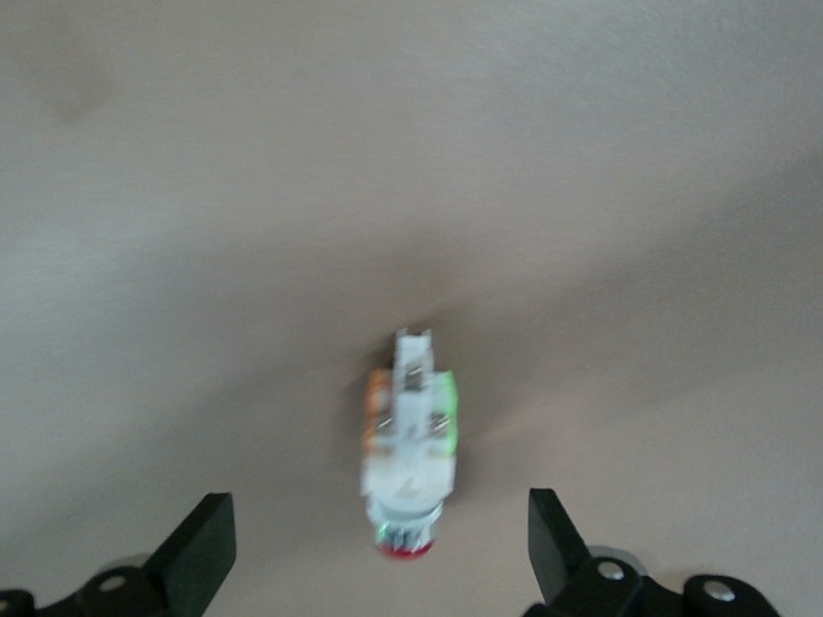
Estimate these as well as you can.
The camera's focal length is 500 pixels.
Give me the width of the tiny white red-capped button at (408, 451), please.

1.3 inches

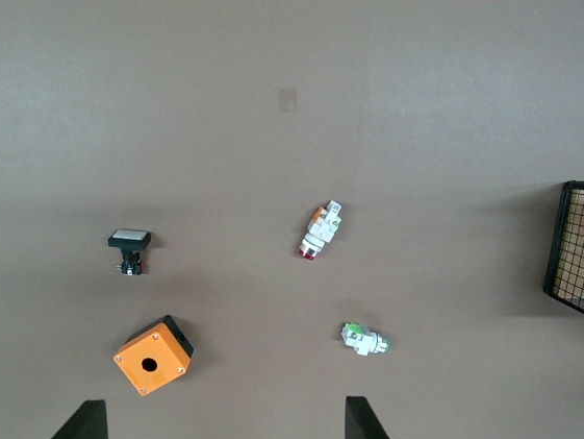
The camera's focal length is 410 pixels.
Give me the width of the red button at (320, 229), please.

1.4 inches

